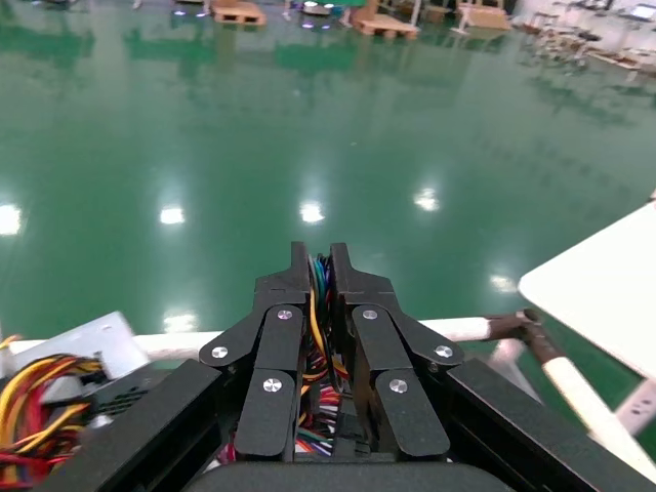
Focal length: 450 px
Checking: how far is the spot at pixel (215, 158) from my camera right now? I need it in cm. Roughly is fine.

About 212 centimeters.

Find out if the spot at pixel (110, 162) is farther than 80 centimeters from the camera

Yes

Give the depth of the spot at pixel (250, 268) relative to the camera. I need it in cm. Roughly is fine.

160 centimeters, roughly.

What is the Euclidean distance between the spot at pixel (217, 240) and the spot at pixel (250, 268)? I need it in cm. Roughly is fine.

About 19 centimeters apart.

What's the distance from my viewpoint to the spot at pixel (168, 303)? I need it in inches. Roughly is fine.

Somewhere near 55 inches.

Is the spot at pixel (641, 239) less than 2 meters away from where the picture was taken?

Yes

